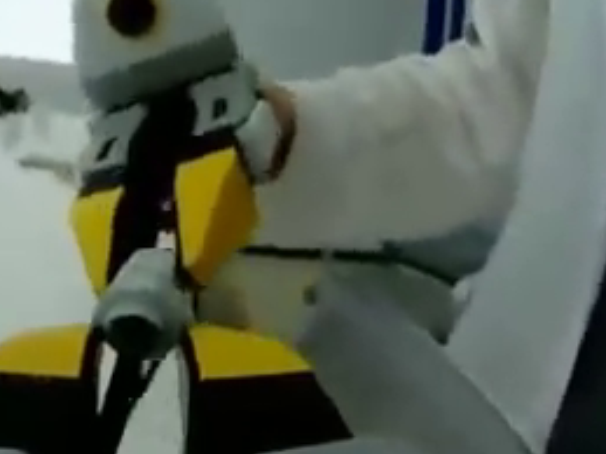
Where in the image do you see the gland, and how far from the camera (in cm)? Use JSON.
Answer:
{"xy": [141, 303], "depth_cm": 11.5}

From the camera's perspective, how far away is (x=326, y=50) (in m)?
2.453

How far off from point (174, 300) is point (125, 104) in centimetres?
13.9

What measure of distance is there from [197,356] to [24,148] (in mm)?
1457

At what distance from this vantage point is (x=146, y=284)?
0.119 metres

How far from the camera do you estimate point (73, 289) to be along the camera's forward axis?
26.78 inches

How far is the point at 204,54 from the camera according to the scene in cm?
21.6

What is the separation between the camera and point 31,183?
3.426ft

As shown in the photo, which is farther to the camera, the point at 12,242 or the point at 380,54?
the point at 380,54

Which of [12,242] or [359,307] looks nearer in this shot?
[359,307]

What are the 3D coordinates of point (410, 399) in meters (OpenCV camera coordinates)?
(0.072, 0.106, 0.291)

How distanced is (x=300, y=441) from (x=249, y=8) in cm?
247.9

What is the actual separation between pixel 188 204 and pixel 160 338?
5.0 cm

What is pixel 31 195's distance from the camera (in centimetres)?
97.5

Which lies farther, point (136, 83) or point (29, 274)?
point (29, 274)

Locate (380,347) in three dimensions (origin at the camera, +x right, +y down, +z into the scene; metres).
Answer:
(0.055, 0.081, 0.326)

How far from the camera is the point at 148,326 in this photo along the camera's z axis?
11.2 cm

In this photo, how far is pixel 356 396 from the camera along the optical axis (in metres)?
0.309
